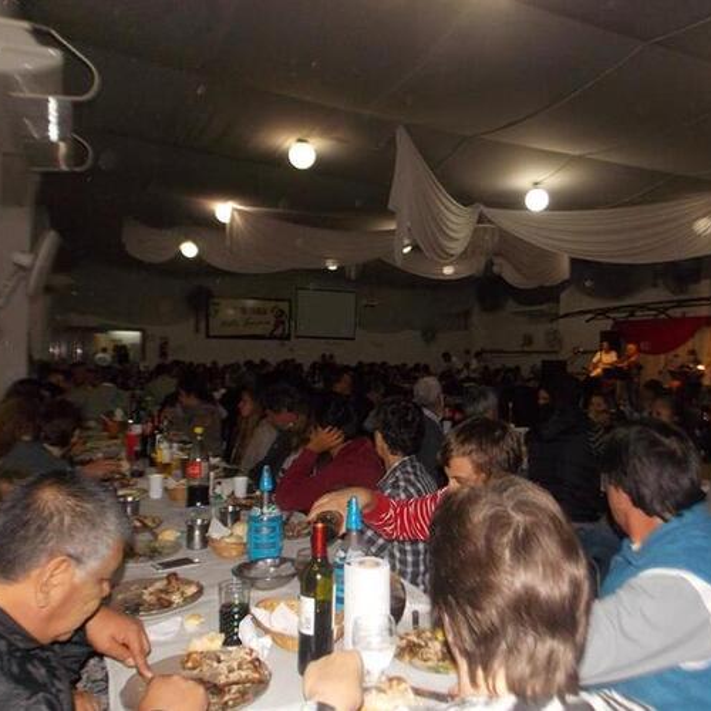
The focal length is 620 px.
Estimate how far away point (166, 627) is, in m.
1.96
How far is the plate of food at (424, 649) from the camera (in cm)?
177.6
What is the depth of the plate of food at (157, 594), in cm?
217.6
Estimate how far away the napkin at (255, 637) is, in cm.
181.6
